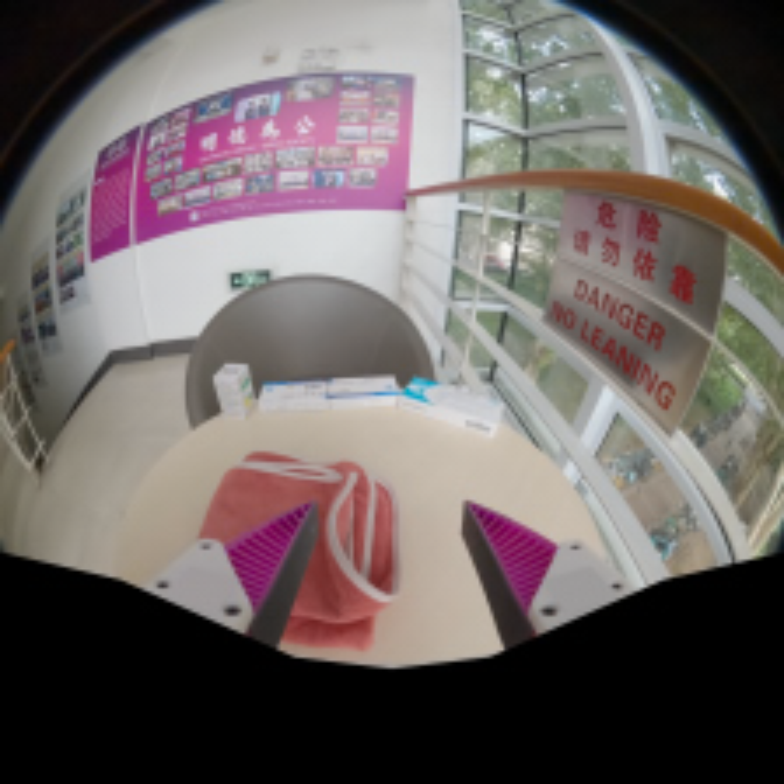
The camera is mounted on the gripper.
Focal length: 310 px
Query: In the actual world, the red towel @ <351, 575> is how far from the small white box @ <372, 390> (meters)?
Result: 0.333 m
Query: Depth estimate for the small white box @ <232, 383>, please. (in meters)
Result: 0.398 m
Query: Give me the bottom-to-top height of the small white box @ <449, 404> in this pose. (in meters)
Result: 0.025 m
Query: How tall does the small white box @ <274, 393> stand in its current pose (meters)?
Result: 0.022 m
